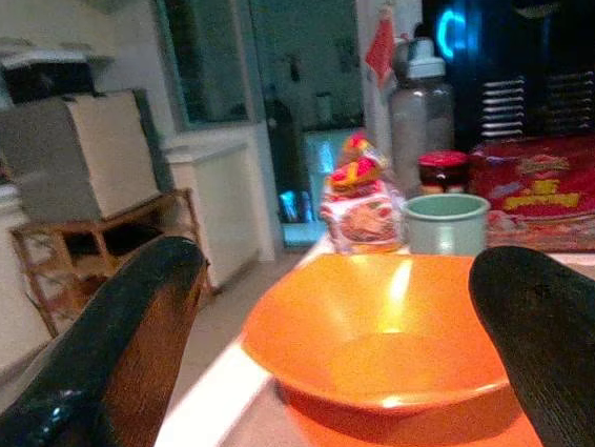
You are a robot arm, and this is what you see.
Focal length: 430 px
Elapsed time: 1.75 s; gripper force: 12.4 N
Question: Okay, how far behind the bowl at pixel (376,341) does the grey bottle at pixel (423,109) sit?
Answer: around 0.246 meters

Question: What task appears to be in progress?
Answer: The gripper appears to be reaching for or handling the orange bowl.

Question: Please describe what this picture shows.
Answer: Two dark gripper fingers frame a bright orange bowl on a surface, with a green cup, a jar, a bottle and colourful packages behind it in a room.

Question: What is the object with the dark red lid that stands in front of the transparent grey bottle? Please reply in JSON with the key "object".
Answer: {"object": "jar"}

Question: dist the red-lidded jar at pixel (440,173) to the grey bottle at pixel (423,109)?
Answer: around 0.101 meters

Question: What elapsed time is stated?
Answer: 1.75 s

